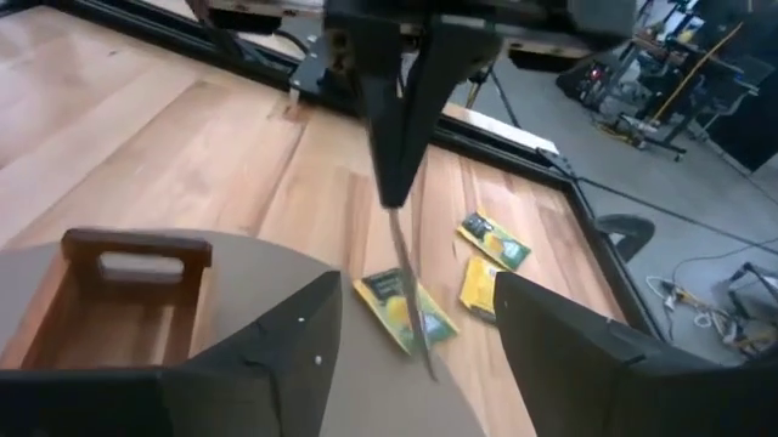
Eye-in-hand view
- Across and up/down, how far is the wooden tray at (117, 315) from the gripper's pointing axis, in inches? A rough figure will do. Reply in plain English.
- Aligning the claw with the wooden tray at (117, 315) in the gripper's own frame takes 7 in to the left and 3 in down.
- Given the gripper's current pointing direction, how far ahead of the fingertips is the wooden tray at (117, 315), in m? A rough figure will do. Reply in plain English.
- The remaining forward travel before the fingers are even with the wooden tray at (117, 315) is 0.10 m.
